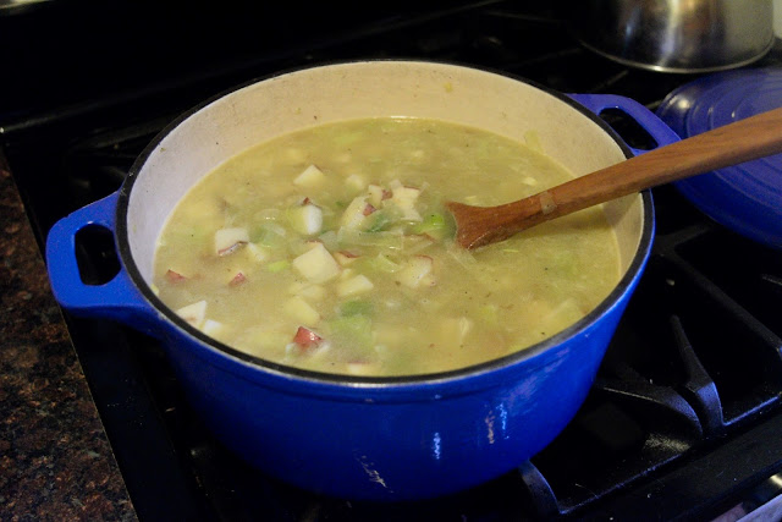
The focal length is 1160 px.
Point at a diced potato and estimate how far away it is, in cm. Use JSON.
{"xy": [317, 264], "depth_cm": 67.2}
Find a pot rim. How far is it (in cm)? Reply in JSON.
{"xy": [379, 380], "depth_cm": 52.2}
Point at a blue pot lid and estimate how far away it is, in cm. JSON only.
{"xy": [745, 180], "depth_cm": 70.7}
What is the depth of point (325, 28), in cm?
86.1
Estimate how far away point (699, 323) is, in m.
0.69
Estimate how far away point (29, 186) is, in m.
0.77
